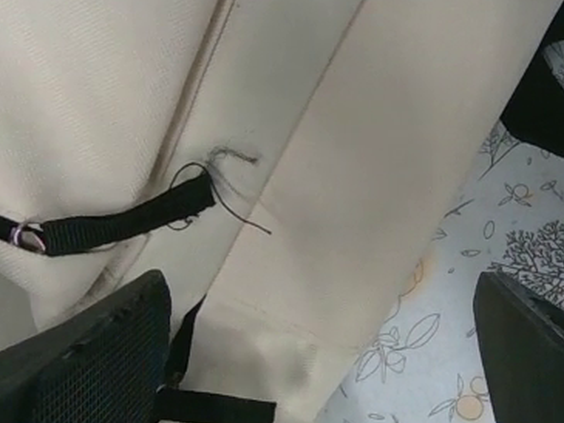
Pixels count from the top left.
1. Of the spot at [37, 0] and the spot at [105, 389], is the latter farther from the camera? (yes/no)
no
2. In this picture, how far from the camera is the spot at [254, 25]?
Roughly 0.181 meters from the viewpoint.
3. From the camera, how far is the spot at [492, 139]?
0.265 meters.
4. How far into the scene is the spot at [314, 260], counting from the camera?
Roughly 0.219 meters from the viewpoint.
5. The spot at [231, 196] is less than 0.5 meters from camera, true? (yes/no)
yes
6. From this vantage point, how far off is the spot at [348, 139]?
Maybe 0.200 meters.
